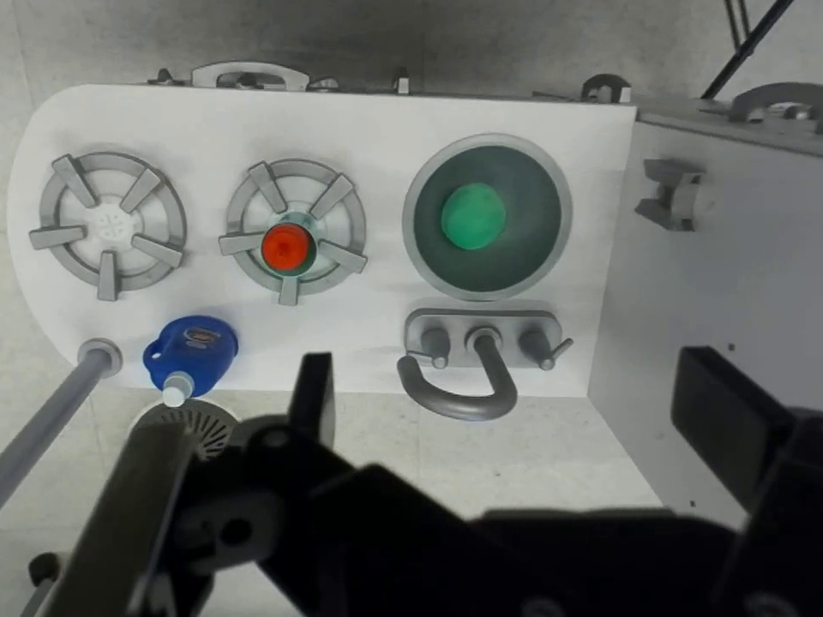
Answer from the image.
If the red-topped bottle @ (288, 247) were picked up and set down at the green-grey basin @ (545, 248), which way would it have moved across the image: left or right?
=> right
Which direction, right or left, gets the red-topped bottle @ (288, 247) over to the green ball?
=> right
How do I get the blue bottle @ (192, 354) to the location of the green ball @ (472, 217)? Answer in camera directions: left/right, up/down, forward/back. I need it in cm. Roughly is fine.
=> right by 27, up by 13 and forward by 2
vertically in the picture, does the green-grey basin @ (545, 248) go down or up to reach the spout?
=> down
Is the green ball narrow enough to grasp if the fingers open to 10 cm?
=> yep
